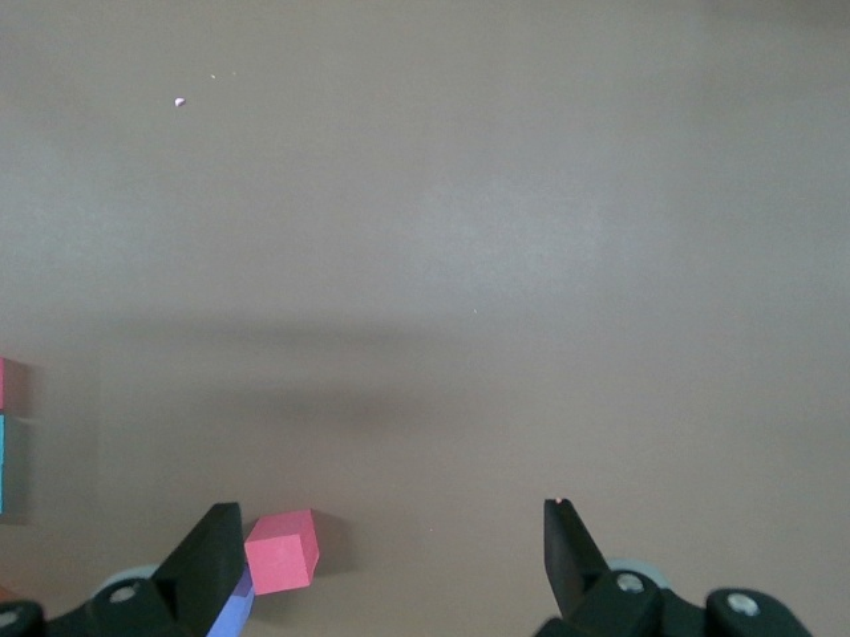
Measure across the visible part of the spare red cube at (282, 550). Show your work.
True size ≈ 8.2 cm
Edges: (276, 514), (290, 589)
Size in pixels = √((290 - 276)² + (589 - 514)²) = 76 px
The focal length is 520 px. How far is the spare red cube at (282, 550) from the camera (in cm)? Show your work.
Depth = focal length · true size / size in pixels = 520 · 8.2 / 76 = 56.1 cm
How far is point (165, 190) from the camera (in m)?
0.56
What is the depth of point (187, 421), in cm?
58.3
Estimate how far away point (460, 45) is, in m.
0.55
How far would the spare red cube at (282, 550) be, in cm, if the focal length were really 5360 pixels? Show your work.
Depth = focal length · true size / size in pixels = 5360 · 8.2 / 76 = 578.3 cm
